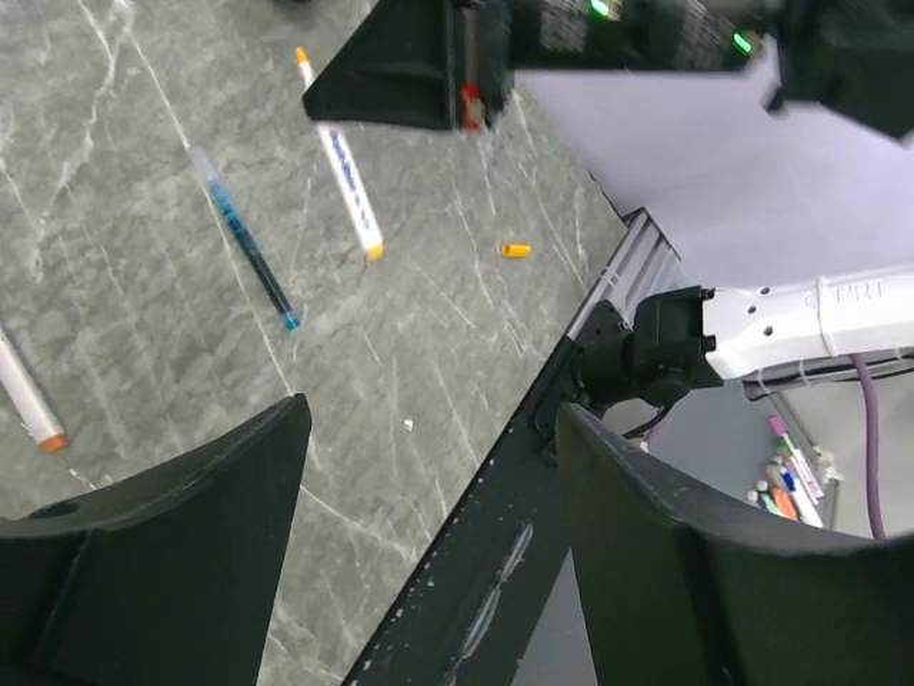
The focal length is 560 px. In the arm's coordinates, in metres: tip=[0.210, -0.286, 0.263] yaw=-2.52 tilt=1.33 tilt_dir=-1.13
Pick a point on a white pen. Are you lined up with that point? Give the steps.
White pen: at (36, 415)
Where the gripper would land, going straight down: (201, 501)
Error right in the picture: about -0.092 m
Error up in the picture: about 0.035 m
Picture right, in the arm's axes = (cos(yaw), sin(yaw)) = (cos(-2.52), sin(-2.52)) = (-0.813, -0.582)
Picture up, in the arm's axes = (-sin(yaw), cos(yaw)) = (0.582, -0.813)
Move = error right * picture right + error up * picture up = -0.092 * (-0.813, -0.582) + 0.035 * (0.582, -0.813) = (0.095, 0.025) m
Target = tip + move = (0.210, -0.286) + (0.095, 0.025) = (0.305, -0.261) m
Length of the move = sqrt(0.095^2 + 0.025^2) = 0.098 m
Lined up (within 0.02 m)? 0.098 >= 0.02, so no
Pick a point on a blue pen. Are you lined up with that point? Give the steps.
Blue pen: at (202, 160)
Where the gripper would land, going straight down: (201, 501)
Error right in the picture: about -0.043 m
Error up in the picture: about 0.228 m
Picture right, in the arm's axes = (cos(yaw), sin(yaw)) = (cos(-2.52), sin(-2.52)) = (-0.813, -0.582)
Picture up, in the arm's axes = (-sin(yaw), cos(yaw)) = (0.582, -0.813)
Move = error right * picture right + error up * picture up = -0.043 * (-0.813, -0.582) + 0.228 * (0.582, -0.813) = (0.168, -0.160) m
Target = tip + move = (0.210, -0.286) + (0.168, -0.160) = (0.378, -0.446) m
Length of the move = sqrt(0.168^2 + (-0.160)^2) = 0.232 m
Lined up (within 0.02 m)? 0.232 >= 0.02, so no
